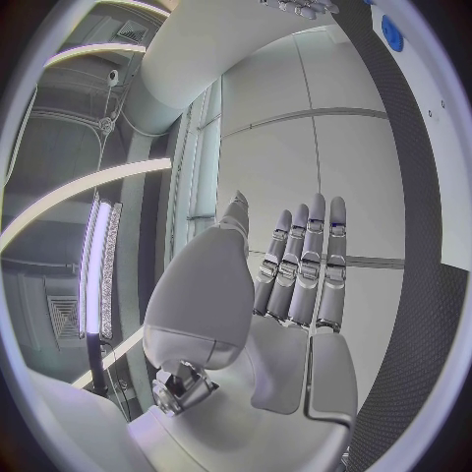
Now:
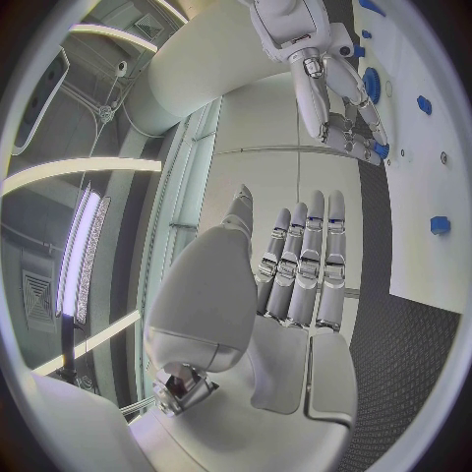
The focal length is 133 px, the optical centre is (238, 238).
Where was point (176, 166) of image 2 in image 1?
[185, 159]
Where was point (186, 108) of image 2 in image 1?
[186, 98]
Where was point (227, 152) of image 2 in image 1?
[236, 132]
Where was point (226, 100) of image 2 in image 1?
[227, 79]
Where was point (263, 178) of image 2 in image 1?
[278, 151]
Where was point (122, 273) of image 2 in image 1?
[146, 275]
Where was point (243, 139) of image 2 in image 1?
[251, 114]
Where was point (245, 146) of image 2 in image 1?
[254, 121]
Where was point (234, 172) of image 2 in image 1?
[246, 151]
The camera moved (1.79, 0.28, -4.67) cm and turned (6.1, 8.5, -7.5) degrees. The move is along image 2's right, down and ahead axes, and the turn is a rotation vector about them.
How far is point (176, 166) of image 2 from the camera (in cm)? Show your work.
Same point in image 1: (185, 159)
Lens distortion: too large to triangulate
Depth ≈ 169.9 cm
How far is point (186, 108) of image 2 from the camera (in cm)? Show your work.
Same point in image 1: (186, 98)
Lens distortion: too large to triangulate
Depth ≈ 120.4 cm
